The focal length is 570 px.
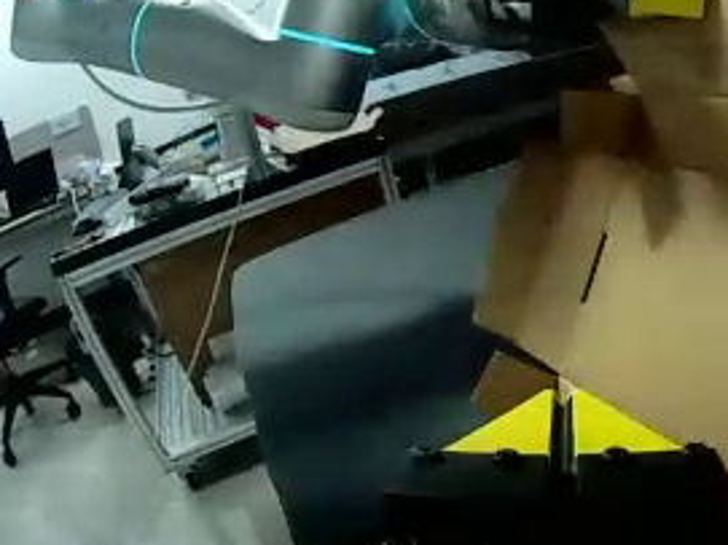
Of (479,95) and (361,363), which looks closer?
(361,363)

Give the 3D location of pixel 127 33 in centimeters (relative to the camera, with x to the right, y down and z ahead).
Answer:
(-23.0, -19.6, 45.3)

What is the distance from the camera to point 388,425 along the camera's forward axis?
38.3 centimetres

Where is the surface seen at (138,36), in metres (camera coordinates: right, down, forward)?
(-0.217, -0.192, 0.450)

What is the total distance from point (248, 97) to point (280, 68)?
0.138 ft

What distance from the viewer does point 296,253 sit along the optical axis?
2.487 ft

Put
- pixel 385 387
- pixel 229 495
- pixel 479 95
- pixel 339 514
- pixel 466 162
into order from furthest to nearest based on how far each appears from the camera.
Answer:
pixel 466 162 → pixel 479 95 → pixel 229 495 → pixel 385 387 → pixel 339 514

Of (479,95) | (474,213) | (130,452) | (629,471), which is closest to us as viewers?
(629,471)

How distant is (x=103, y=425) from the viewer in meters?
2.059

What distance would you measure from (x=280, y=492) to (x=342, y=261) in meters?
0.365

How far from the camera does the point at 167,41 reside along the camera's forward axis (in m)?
0.442

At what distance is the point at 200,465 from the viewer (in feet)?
5.490

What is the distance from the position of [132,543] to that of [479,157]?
2.006m

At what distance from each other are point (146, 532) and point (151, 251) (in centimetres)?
80.8

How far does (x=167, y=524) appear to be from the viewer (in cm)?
146.4

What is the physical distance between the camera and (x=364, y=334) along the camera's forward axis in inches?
20.13

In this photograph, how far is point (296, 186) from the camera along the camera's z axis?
1436 mm

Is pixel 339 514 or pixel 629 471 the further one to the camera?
pixel 339 514

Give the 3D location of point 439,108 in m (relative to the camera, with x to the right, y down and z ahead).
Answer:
(0.274, -0.617, 2.067)

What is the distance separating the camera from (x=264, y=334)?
568 mm

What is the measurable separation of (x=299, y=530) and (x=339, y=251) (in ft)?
1.441

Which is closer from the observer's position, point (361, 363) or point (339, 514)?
point (339, 514)

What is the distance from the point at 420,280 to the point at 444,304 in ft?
0.213
